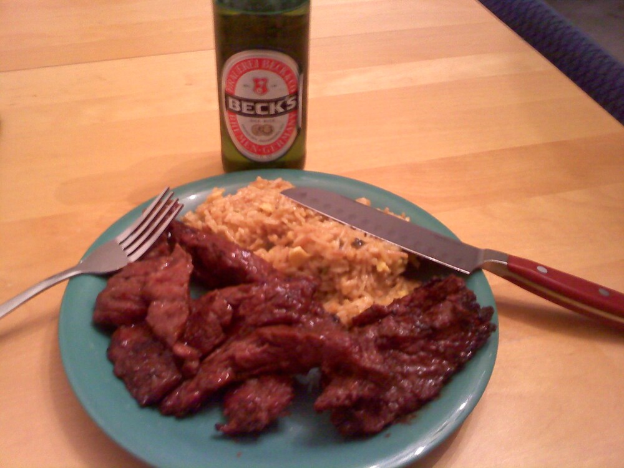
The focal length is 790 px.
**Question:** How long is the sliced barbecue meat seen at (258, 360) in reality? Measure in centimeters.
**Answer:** 10.8 cm end to end.

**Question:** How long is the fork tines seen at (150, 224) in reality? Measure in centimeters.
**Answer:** 4.9 cm end to end.

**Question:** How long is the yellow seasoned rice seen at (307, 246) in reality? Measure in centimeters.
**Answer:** 14.3 cm end to end.

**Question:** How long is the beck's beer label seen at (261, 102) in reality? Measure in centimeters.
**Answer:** 7.7 cm end to end.

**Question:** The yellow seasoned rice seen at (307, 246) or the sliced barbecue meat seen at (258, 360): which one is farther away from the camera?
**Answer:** The yellow seasoned rice is further.

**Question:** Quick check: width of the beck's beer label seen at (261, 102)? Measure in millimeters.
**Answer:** 54 mm

